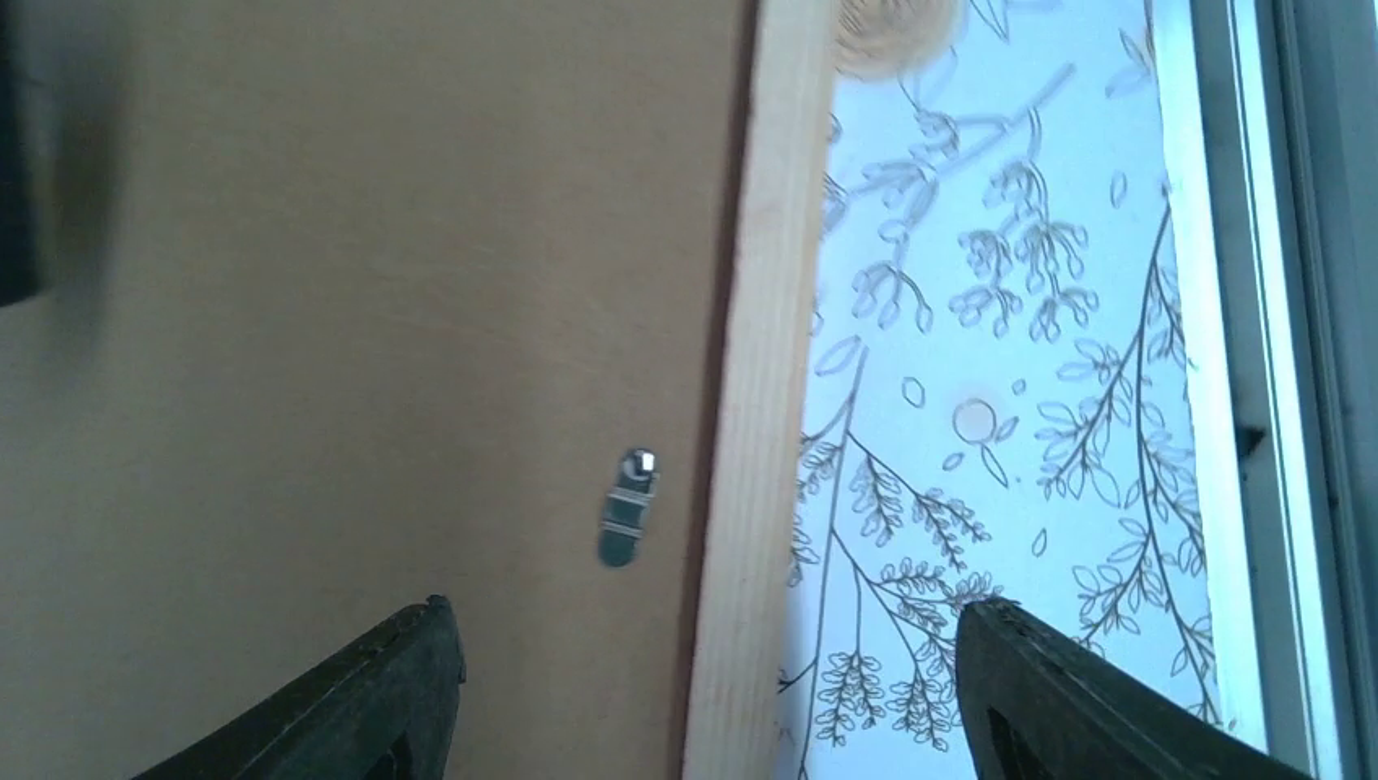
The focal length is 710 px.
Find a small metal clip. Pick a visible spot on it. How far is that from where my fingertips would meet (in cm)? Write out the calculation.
Where the fingertips would meet: at (705, 642), depth ≈ 9.5 cm
Small metal clip: at (639, 472), depth ≈ 14.0 cm
Ahead = object depth − fingertip depth = 14.0 − 9.5 = 4.5 cm
Right of the fingertips ≈ -1.2 cm
Down from the fingertips ≈ -1.8 cm
Distance = √(ahead² + right² + down²) = √(4.5² + (-1.2)² + (-1.8)²) = 5.0 cm
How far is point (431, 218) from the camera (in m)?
0.149
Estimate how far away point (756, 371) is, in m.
0.129
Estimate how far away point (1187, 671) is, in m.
0.139
